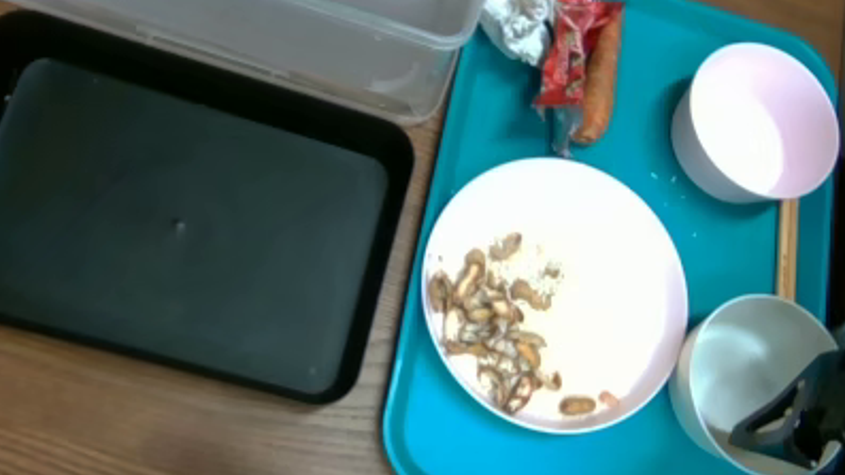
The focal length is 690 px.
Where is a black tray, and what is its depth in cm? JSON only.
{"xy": [164, 231], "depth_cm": 44.0}
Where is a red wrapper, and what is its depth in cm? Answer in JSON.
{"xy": [586, 13], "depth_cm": 51.2}
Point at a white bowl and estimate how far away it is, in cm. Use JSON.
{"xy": [756, 124], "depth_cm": 52.3}
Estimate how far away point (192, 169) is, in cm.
45.1
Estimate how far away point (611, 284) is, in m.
0.472
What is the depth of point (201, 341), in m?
0.429
